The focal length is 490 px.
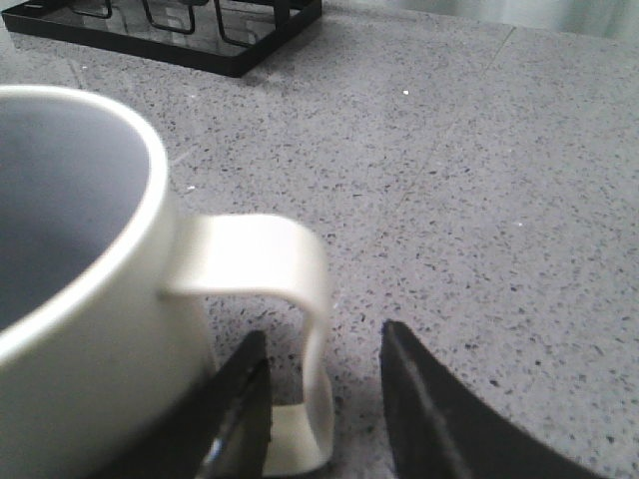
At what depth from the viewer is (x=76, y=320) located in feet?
0.17

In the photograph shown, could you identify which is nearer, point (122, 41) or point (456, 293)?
point (456, 293)

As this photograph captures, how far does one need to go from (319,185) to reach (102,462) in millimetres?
172

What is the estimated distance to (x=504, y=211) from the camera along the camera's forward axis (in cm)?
20.8

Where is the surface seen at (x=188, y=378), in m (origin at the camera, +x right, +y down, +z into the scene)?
(-0.022, 0.024, 0.079)

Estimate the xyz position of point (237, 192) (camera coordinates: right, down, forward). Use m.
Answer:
(-0.040, -0.017, 0.228)

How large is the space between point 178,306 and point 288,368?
0.296 ft

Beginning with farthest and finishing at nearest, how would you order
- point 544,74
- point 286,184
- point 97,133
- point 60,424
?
point 544,74, point 286,184, point 97,133, point 60,424

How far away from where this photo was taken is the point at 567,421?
0.454 ft

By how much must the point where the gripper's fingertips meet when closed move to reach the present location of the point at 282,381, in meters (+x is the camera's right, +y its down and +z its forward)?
(-0.013, 0.014, 0.031)

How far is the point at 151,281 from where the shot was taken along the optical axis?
6.1 cm

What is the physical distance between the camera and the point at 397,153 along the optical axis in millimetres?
245

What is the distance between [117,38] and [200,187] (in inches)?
7.85

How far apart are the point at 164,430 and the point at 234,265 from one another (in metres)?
0.03

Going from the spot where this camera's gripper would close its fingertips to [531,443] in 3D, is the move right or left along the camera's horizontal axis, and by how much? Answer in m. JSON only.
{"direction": "right", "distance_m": 0.028}

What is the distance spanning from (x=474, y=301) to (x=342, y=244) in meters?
0.06

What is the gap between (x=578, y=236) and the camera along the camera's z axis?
0.19m

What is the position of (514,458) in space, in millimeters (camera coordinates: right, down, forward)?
(25, 30, 64)

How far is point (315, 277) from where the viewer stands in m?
0.07

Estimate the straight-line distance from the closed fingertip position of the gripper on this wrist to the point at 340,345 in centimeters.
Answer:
4.4

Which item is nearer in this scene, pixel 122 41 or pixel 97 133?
pixel 97 133

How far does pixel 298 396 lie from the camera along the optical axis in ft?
0.47

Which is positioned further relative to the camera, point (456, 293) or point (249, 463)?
point (456, 293)

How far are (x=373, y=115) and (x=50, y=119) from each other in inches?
8.15

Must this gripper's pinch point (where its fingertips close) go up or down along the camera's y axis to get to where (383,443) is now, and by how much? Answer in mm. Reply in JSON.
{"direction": "down", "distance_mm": 27}

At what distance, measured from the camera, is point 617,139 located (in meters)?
0.24

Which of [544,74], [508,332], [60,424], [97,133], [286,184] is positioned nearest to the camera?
[60,424]
